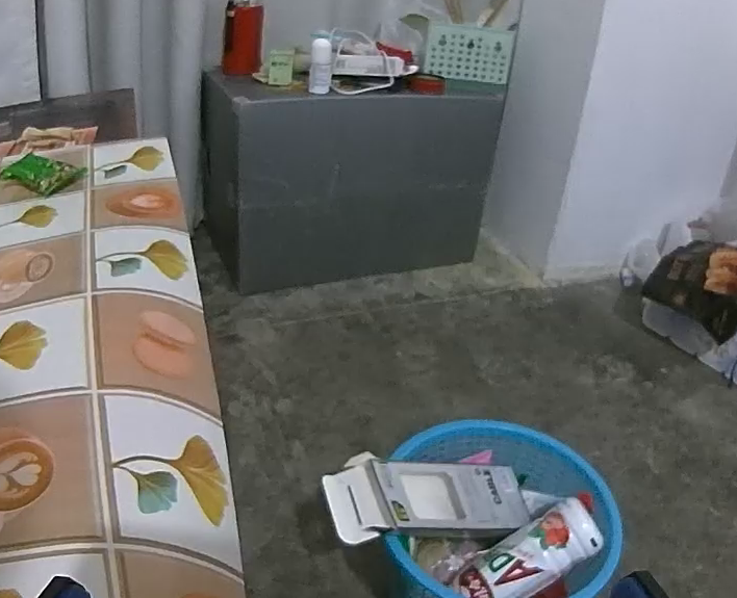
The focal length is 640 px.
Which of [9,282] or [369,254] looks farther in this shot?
[369,254]

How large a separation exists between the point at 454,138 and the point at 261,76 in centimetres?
40.0

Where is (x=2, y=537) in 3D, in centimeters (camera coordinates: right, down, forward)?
(-15.0, 9.2, 21.5)

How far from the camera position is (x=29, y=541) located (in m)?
0.22

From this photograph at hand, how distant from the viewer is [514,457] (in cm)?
68.5

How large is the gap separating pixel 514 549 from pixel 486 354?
0.61 metres

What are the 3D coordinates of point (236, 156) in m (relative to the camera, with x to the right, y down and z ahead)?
(-0.232, -0.260, 1.110)

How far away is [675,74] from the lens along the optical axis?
125.6 cm

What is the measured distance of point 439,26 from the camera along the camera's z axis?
1201 mm

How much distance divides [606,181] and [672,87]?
0.28 meters

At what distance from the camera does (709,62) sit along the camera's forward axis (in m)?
1.27

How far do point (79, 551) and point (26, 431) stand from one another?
80 mm

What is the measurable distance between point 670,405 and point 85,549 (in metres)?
1.11

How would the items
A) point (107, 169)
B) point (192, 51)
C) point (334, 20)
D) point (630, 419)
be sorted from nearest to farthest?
1. point (107, 169)
2. point (630, 419)
3. point (192, 51)
4. point (334, 20)

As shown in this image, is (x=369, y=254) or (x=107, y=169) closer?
(x=107, y=169)

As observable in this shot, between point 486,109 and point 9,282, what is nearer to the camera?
point 9,282

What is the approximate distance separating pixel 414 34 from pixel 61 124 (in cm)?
72.4

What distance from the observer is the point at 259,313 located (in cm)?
120.6

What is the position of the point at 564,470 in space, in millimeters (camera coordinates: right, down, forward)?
(217, 183, 658)

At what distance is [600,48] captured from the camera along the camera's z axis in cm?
116.0

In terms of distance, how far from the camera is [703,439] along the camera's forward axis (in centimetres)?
102.0

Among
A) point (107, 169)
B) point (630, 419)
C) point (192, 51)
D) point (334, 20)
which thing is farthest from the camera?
point (334, 20)

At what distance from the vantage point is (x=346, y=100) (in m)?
1.12
